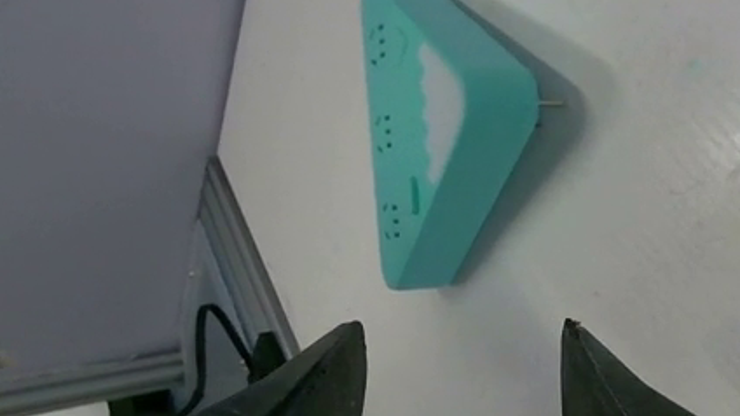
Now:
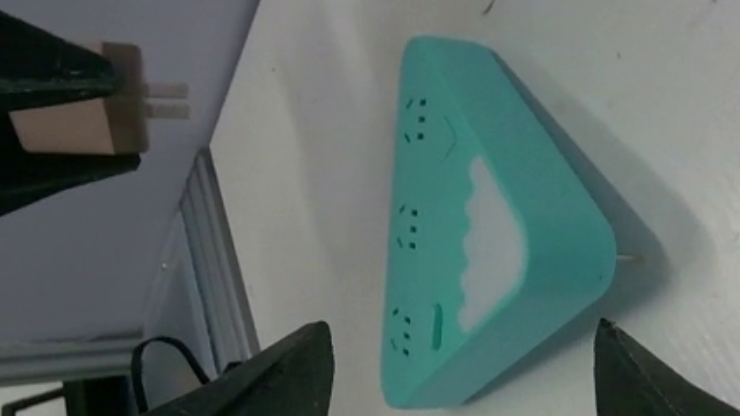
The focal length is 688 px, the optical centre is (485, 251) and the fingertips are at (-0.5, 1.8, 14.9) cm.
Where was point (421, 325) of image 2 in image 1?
[404, 204]
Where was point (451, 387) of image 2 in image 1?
[437, 254]
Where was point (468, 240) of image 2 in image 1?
[426, 110]
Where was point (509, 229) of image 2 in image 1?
[451, 85]
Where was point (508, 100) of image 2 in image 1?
[446, 9]
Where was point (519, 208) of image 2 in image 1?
[456, 66]
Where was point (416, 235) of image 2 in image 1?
[390, 135]
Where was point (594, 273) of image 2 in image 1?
[522, 109]
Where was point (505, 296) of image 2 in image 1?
[456, 136]
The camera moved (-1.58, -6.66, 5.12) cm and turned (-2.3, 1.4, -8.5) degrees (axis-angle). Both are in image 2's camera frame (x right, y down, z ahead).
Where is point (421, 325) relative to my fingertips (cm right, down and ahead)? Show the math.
In image 1: (404, 204)
Lens distortion: small
Without the rotation = (404, 204) rotated by (2.3, -1.4, 8.5) degrees = (397, 163)
Parallax in y = 163 − 325 = -162 px
Pixels from centre = 163 − 251 = -88 px
Depth = (focal length × move down − pixels from centre × move ahead) ÷ parallax = (688 × (-6.66) − (-88) × 5.12) ÷ (-162) = (-4582.08 − (-450.56)) ÷ (-162) = -4131.52 ÷ (-162) = 25.5 cm
Right of the camera = (x − centre x) × depth ÷ focal length = (421 − 485) × 25.5 ÷ 688 = -2.4 cm
Down from the camera = (y − centre y) × depth ÷ focal length = (325 − 251) × 25.5 ÷ 688 = 2.7 cm
Offset = (right, down, depth) − fingertips = (-2.4, 2.7, 25.5) − (-0.5, 1.8, 14.9) = (-1.9, 0.9, 10.6) cm
Between the fingers? no
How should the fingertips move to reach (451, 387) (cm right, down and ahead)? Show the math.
In image 1: (437, 254)
Lens distortion: small
Without the rotation = (437, 254) rotated by (2.3, -1.4, 8.5) degrees = (422, 218)
Parallax in y = 218 − 387 = -169 px
Pixels from centre = 218 − 251 = -33 px
Depth = (focal length × move down − pixels from centre × move ahead) ÷ parallax = (688 × (-6.66) − (-33) × 5.12) ÷ (-169) = (-4582.08 − (-168.96)) ÷ (-169) = -4413.12 ÷ (-169) = 26.1 cm
Right of the camera = (x − centre x) × depth ÷ focal length = (451 − 485) × 26.1 ÷ 688 = -1.3 cm
Down from the camera = (y − centre y) × depth ÷ focal length = (387 − 251) × 26.1 ÷ 688 = 5.2 cm
Offset = (right, down, depth) − fingertips = (-1.3, 5.2, 26.1) − (-0.5, 1.8, 14.9) = (-0.8, 3.4, 11.2) cm
Between the fingers? no
